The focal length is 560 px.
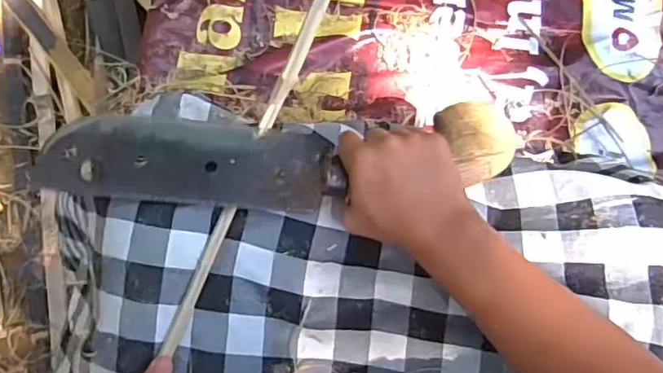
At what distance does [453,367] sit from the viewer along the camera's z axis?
45.5cm

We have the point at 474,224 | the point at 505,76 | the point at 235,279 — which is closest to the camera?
the point at 474,224

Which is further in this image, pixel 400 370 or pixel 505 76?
pixel 505 76

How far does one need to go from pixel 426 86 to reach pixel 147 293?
375 millimetres

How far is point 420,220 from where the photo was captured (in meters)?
0.41

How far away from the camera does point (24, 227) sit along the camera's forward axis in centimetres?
103.3

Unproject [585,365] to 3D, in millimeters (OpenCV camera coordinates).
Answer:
(153, 108, 341)

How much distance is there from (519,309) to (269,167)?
8.28 inches

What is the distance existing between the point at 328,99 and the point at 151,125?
0.26 meters

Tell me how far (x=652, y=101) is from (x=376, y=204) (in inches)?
18.08

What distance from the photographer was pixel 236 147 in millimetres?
445

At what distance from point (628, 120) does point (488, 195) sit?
261 mm

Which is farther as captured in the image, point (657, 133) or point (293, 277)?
point (657, 133)

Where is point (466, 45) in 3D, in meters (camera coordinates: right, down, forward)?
(0.160, -0.169, 0.660)

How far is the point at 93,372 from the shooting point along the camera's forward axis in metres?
0.46

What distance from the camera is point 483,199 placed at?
0.51m

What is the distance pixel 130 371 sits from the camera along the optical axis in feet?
1.45

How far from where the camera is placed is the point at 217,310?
1.460ft

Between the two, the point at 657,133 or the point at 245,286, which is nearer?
the point at 245,286

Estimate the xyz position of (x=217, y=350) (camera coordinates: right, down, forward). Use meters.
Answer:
(-0.088, 0.126, 0.441)

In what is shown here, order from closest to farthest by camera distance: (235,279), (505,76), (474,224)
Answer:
(474,224)
(235,279)
(505,76)

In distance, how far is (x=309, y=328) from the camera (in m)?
0.45

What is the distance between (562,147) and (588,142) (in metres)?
0.05
